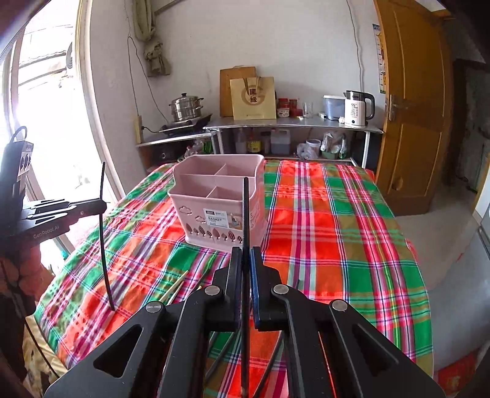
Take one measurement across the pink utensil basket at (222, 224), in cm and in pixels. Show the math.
Actual span ≈ 17.2 cm
Opposite edges: (216, 154), (218, 249)
Span in pixels = sqrt((218 - 216)^2 + (249 - 154)^2) = 95 px
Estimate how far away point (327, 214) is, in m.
0.373
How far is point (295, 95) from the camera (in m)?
1.320
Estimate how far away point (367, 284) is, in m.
0.224
